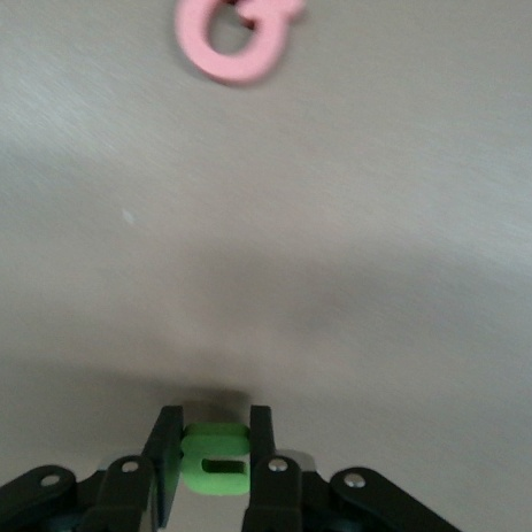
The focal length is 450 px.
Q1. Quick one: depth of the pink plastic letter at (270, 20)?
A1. Depth: 13.8 cm.

